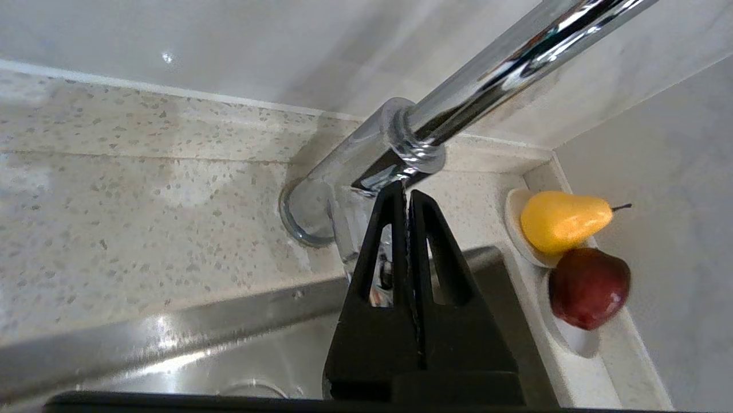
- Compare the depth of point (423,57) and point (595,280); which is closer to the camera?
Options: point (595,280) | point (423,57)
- point (423,57)
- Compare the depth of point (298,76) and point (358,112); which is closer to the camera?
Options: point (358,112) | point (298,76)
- point (298,76)
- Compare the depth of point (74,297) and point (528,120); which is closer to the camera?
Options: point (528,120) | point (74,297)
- point (74,297)
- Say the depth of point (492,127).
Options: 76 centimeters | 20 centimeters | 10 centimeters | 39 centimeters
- 39 centimeters
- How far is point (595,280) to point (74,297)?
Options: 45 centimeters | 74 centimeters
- 45 centimeters
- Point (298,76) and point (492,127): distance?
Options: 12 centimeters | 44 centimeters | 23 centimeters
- 23 centimeters
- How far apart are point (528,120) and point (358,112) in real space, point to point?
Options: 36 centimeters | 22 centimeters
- 22 centimeters
